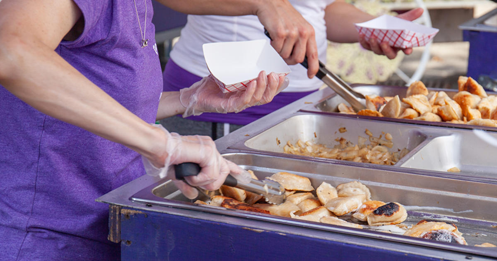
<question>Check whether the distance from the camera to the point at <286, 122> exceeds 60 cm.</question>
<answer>Yes.</answer>
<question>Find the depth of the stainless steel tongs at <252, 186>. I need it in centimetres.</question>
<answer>101.6 cm.</answer>
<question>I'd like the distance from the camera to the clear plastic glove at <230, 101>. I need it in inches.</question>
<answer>47.2 in.</answer>
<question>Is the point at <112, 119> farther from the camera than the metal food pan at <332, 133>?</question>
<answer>No.</answer>
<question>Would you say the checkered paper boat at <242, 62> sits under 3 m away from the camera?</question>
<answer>Yes.</answer>
